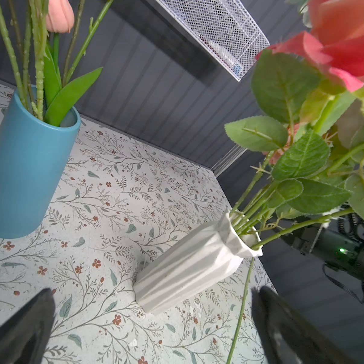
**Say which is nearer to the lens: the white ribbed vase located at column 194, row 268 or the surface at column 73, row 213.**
The white ribbed vase located at column 194, row 268

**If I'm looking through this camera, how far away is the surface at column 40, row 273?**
About 295 millimetres

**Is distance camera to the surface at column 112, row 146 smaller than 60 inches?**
Yep

